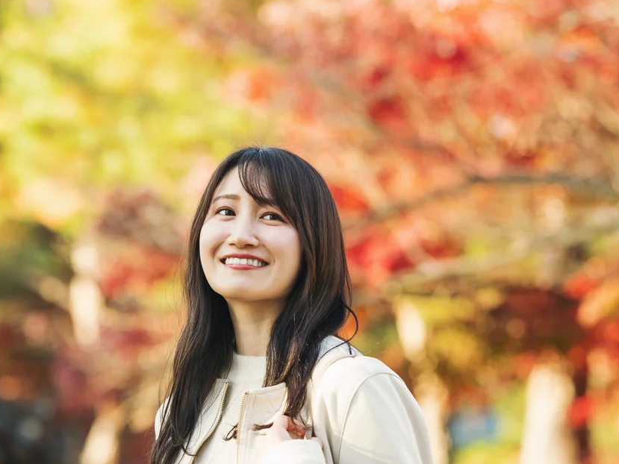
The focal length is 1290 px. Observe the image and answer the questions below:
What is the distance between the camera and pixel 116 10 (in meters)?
12.7

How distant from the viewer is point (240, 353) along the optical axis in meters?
2.19

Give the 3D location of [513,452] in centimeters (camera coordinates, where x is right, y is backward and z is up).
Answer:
(302, -1916, -327)

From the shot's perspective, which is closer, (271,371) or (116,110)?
(271,371)

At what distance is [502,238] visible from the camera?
24.6 feet

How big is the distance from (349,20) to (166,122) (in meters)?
4.57

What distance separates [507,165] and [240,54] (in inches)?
69.1

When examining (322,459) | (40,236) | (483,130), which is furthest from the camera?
(40,236)

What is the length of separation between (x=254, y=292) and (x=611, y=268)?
17.4 feet

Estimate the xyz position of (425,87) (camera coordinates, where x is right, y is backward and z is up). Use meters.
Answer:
(0.68, -7.62, 0.85)

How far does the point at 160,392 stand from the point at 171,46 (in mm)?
10635

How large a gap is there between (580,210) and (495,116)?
1.11 meters

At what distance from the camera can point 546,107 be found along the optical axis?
24.3 ft

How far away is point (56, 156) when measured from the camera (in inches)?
506

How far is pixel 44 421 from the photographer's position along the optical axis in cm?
793

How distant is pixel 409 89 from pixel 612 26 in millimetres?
1188

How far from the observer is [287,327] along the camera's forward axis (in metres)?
2.08

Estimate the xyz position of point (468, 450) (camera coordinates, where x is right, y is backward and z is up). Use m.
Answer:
(2.51, -20.38, -3.45)

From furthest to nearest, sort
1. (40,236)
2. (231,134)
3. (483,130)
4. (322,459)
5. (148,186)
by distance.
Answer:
(40,236) > (231,134) > (148,186) > (483,130) > (322,459)

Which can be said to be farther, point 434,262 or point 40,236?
point 40,236

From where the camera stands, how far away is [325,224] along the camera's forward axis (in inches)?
83.6

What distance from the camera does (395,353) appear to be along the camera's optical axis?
32.4ft

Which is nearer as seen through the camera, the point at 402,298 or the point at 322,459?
the point at 322,459
